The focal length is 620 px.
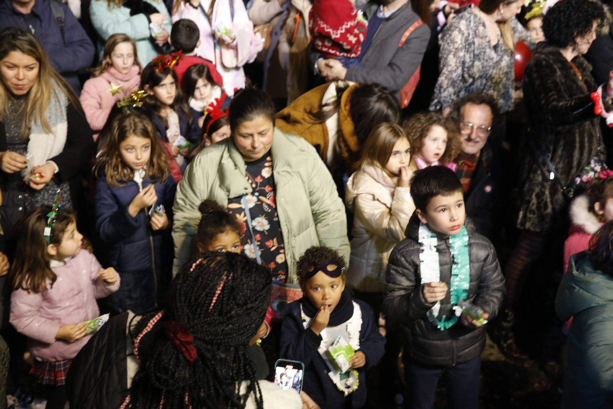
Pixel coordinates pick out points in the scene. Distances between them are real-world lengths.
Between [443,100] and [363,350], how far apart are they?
2.42 metres

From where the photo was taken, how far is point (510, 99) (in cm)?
516

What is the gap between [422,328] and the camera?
3340 millimetres

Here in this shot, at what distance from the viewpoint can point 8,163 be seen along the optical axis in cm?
402

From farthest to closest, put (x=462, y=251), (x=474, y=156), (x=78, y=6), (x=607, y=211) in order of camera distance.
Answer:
(x=78, y=6) > (x=474, y=156) > (x=607, y=211) > (x=462, y=251)

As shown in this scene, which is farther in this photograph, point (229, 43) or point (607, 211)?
point (229, 43)

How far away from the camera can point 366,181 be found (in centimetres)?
402

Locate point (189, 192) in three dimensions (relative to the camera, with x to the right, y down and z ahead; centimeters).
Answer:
(-74, -7, 387)

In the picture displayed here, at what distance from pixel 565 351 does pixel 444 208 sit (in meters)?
1.68

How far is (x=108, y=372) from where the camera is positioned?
2.35 metres

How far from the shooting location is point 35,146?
168 inches

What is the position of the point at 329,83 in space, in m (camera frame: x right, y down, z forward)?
(0.17, -0.91, 4.63)

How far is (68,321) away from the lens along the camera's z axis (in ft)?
12.3

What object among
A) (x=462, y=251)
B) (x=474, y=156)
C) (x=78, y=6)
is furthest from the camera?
(x=78, y=6)

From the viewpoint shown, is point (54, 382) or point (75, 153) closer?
point (54, 382)

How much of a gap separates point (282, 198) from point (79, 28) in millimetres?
2874

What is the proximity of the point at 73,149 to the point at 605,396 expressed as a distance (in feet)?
12.1

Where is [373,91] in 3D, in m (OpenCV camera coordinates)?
(0.47, -0.79, 4.32)

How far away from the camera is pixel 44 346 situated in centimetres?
371

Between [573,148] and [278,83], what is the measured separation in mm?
2865

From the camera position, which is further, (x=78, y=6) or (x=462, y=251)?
(x=78, y=6)

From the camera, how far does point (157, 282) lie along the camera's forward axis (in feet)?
14.5

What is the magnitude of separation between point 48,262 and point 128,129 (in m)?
1.05
